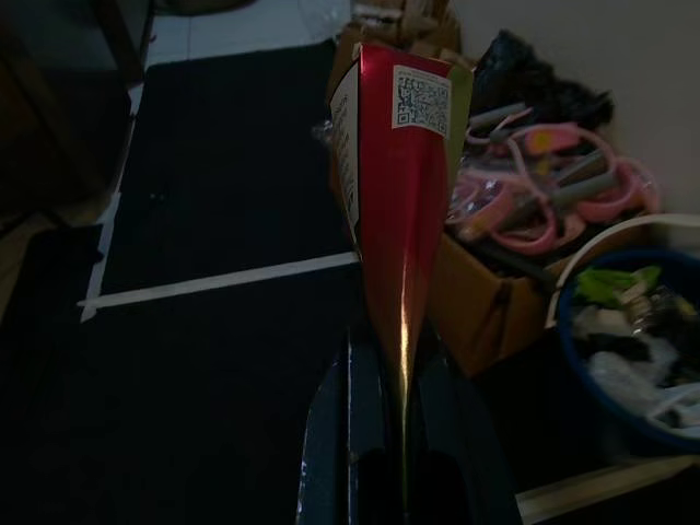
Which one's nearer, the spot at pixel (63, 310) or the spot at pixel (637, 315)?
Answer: the spot at pixel (637, 315)
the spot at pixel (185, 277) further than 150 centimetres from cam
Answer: no
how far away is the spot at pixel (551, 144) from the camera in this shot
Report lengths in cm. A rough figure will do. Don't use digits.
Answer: seventy-two centimetres
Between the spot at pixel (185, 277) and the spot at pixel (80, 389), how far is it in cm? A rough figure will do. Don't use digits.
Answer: thirty-two centimetres
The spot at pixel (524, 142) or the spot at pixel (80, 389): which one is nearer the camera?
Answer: the spot at pixel (524, 142)
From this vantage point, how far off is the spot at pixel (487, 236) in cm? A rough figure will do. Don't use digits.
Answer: seventy centimetres
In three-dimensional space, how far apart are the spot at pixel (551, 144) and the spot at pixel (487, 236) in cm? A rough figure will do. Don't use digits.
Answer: nineteen centimetres
